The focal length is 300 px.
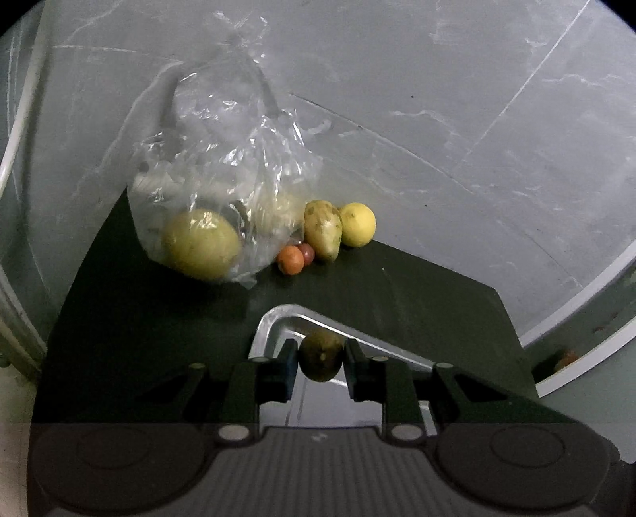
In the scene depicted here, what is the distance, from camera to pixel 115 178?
302 mm

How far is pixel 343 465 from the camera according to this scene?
50mm

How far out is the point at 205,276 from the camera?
23.5 centimetres

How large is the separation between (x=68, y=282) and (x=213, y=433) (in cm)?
62.1

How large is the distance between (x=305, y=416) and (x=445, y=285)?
1.095 feet

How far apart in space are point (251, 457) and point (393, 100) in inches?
12.92

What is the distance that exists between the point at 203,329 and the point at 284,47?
26.8 cm

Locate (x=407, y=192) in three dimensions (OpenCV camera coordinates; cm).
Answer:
(11.7, -11.0, 37.3)

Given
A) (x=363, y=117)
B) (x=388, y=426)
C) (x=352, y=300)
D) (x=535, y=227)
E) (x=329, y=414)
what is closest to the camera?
(x=388, y=426)

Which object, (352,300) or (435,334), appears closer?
(352,300)

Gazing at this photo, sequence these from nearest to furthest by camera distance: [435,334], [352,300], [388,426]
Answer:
[388,426] < [352,300] < [435,334]

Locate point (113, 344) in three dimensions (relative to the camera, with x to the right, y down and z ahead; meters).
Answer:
(-0.157, 0.052, 0.185)

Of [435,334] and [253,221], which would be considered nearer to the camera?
[253,221]

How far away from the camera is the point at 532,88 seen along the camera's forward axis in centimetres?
24.1

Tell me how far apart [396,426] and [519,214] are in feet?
1.619

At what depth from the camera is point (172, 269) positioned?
232mm

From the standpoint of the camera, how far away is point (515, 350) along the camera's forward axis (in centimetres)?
46.7

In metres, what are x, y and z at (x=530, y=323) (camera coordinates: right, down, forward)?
(0.684, 0.153, 0.776)

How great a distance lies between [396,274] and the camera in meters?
0.407

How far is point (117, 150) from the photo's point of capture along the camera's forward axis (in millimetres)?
274

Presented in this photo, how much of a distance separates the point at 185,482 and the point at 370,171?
0.356 m

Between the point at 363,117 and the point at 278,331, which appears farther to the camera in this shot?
the point at 363,117

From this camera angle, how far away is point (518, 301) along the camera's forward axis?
25.33 inches
